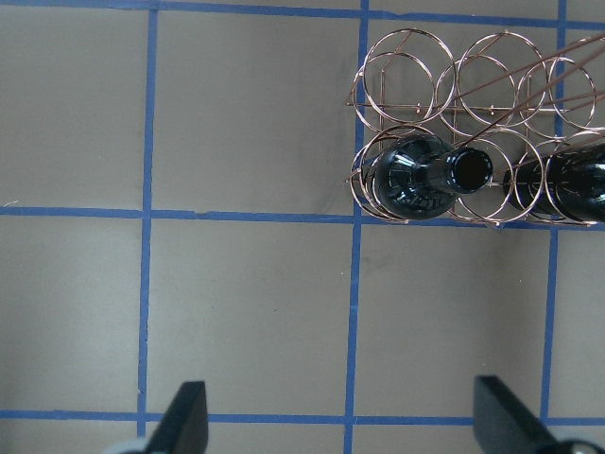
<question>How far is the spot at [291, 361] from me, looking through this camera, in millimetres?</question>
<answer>around 519 millimetres</answer>
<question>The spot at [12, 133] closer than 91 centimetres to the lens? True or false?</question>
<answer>true</answer>
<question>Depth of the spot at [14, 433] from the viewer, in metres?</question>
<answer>around 0.510 metres</answer>
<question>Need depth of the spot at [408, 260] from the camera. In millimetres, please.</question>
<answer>around 519 millimetres</answer>
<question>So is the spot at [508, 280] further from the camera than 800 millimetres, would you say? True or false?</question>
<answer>false</answer>
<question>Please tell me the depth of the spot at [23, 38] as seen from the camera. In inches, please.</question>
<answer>around 19.5 inches</answer>
